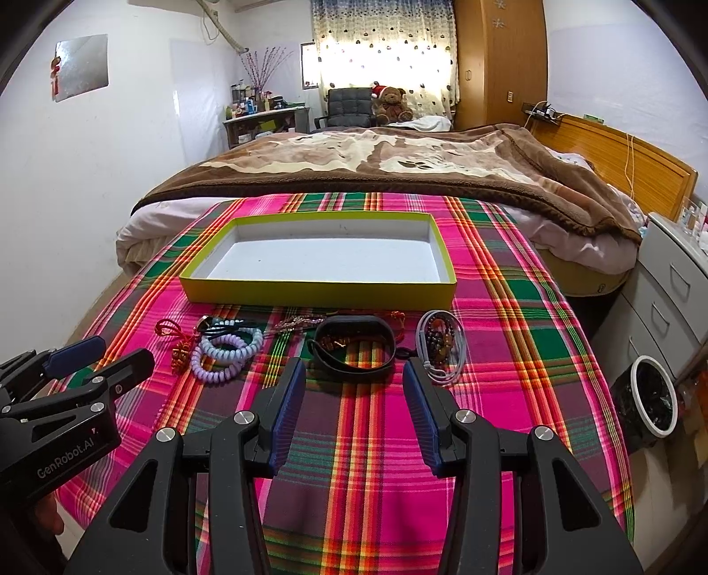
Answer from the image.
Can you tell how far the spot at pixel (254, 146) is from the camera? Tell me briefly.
It's 46.1 in away.
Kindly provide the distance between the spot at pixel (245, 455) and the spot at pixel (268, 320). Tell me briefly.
approx 7.5 in
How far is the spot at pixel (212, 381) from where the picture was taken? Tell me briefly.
The spot at pixel (212, 381) sits about 7.5 in away.
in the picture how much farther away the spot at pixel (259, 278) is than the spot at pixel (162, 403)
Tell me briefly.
Roughly 4.7 in.
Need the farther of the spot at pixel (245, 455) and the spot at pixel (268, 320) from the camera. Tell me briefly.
The spot at pixel (268, 320) is more distant.
